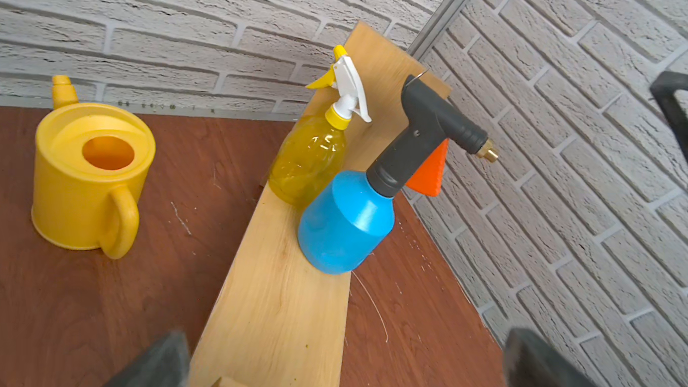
Which side of the translucent yellow spray bottle @ column 311, row 156 do I put my fingers on to slide it farther from the gripper, left or right, in the camera view? -> right
A graduated filter darkens the photo progressively toward its bottom edge. Which of the translucent yellow spray bottle @ column 311, row 156 or the blue pressure sprayer gets darkened more? -> the blue pressure sprayer
If the photo were read like a map with north at the top, which of the blue pressure sprayer or the translucent yellow spray bottle @ column 311, row 156 would be further south? -> the blue pressure sprayer
If the translucent yellow spray bottle @ column 311, row 156 were pushed farther away from the gripper in the camera view, which side of the gripper would it end up on, right or left? -> left
